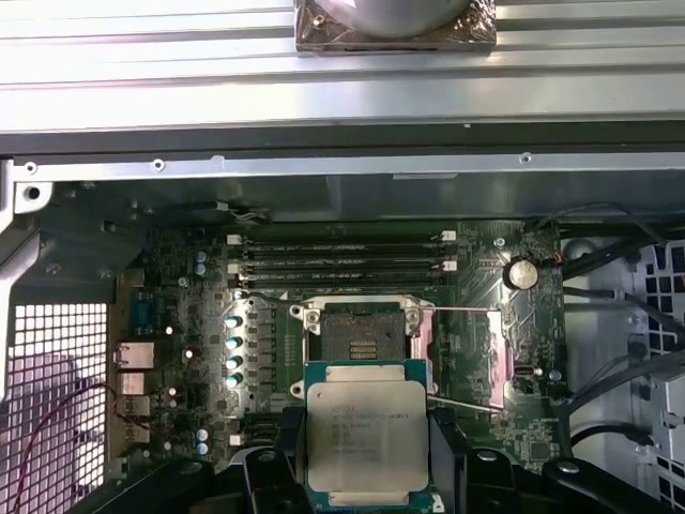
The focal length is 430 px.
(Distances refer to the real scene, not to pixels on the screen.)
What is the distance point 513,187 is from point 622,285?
0.162m

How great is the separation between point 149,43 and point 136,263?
0.187m

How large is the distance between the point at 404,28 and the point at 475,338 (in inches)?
9.37

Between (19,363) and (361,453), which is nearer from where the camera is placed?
(361,453)

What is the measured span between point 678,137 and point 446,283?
0.166 m

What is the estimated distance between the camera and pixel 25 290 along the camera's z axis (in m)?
0.201

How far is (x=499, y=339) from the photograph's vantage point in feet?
0.977

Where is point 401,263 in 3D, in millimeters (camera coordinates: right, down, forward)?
(44, 1, 302)

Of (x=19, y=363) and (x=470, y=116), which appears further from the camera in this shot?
(x=470, y=116)

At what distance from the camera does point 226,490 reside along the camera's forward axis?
104mm

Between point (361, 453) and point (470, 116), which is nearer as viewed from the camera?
point (361, 453)

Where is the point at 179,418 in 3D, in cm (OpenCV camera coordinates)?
(-11.3, 11.0, 29.6)

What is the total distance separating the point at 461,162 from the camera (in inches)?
6.23

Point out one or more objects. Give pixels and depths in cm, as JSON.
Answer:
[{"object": "cover plate", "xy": [495, 359], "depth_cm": 29.7}, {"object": "silver-topped chip", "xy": [364, 439], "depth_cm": 15.1}, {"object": "green circuit board", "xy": [183, 322], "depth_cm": 30.4}, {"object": "socket", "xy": [363, 341], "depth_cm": 29.8}]

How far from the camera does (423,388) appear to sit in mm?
152

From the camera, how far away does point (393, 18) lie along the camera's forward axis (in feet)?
1.025

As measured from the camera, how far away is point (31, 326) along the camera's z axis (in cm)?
20.5

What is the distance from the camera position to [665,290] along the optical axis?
11.25 inches
